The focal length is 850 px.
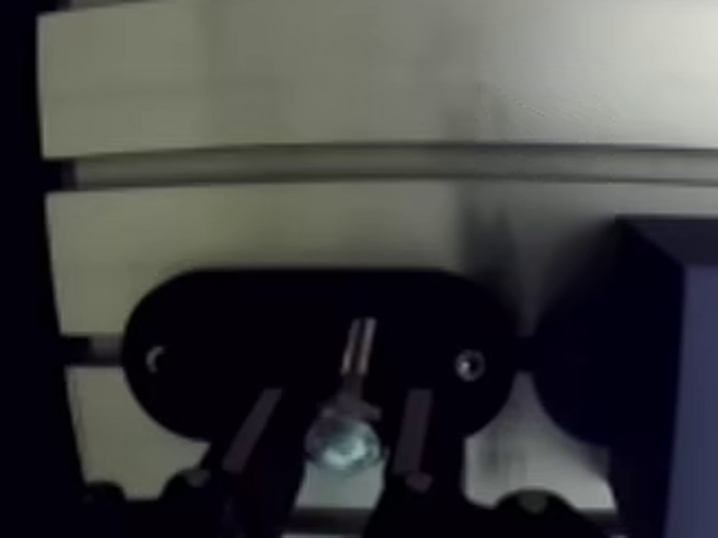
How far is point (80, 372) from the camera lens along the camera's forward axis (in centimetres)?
23.4

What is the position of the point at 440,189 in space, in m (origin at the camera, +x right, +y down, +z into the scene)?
(0.020, -0.020, 0.211)

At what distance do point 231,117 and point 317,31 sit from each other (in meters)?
0.03

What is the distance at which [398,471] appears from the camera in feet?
0.46

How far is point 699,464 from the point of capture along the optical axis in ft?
0.47

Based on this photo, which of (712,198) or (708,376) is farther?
(712,198)

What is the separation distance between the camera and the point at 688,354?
13.9cm

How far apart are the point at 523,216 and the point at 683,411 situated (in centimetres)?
8.0

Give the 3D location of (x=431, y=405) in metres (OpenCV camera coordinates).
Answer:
(0.014, 0.027, 0.166)

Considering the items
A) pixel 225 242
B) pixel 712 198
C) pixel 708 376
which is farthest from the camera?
pixel 225 242

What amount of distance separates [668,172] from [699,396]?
3.33 inches

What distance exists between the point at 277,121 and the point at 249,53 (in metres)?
0.02

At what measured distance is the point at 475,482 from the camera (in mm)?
224

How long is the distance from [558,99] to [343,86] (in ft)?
0.18

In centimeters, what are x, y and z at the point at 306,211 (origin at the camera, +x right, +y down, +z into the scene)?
(-1.4, -1.5, 21.7)

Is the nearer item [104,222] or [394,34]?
[394,34]

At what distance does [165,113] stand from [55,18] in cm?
4.4

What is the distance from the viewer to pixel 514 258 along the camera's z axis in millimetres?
211

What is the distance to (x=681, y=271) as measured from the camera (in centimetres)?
13.8

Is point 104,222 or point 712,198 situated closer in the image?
point 712,198

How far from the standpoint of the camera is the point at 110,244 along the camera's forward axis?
0.742 feet

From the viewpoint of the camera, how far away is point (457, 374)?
208 millimetres

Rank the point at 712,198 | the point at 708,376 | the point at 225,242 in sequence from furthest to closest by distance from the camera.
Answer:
1. the point at 225,242
2. the point at 712,198
3. the point at 708,376
